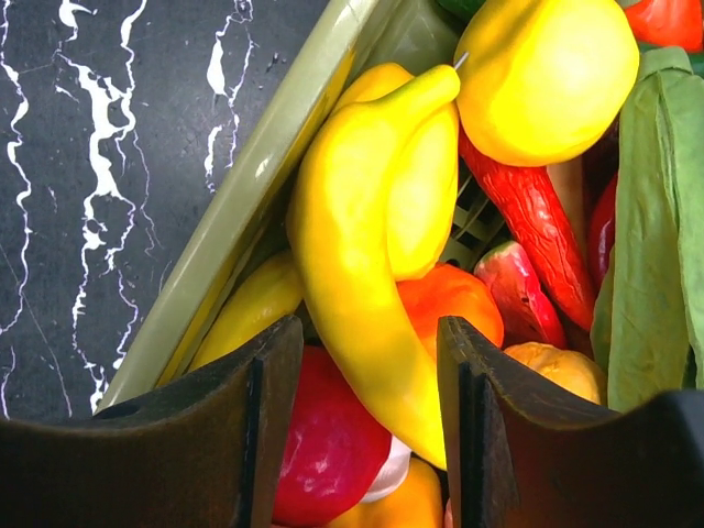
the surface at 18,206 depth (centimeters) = 24.7
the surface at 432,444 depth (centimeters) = 17.1
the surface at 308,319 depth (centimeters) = 22.3
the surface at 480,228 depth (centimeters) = 26.4
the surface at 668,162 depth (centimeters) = 16.9
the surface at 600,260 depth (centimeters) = 20.5
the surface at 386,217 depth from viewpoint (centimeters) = 16.8
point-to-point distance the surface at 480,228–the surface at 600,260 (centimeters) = 7.3
